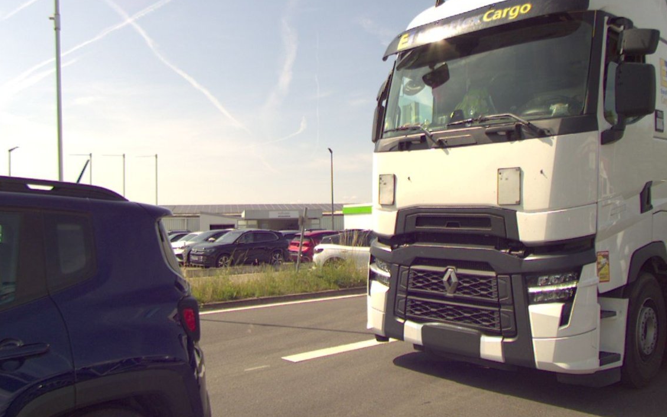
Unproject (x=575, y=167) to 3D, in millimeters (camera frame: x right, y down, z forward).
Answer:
(1925, -315, 4846)

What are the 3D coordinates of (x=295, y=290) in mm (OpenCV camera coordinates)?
(-743, 1530, 11345)

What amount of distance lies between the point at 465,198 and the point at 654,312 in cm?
200

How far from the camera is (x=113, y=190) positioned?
287 cm

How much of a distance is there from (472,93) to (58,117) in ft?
22.5

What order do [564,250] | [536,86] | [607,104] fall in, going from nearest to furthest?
[564,250]
[607,104]
[536,86]

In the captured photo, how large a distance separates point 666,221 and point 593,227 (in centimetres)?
138

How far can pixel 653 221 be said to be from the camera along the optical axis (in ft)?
17.9

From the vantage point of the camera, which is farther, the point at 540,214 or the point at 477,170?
the point at 477,170

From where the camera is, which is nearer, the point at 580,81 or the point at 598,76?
the point at 580,81

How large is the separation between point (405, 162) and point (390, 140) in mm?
300

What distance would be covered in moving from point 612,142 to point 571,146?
14.8 inches

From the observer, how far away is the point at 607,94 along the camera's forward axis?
5692 millimetres

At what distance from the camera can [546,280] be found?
4930mm

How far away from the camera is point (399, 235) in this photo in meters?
6.12

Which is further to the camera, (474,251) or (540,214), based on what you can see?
(474,251)

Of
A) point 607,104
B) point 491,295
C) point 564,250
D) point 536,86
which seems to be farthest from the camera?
point 536,86

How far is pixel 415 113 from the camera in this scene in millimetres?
7503

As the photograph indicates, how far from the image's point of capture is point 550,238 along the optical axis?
16.1ft

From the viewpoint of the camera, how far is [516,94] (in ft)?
24.1

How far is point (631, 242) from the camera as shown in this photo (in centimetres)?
520

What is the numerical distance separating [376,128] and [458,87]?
133 centimetres

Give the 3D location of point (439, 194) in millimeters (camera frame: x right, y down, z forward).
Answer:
(999, -129, 5662)
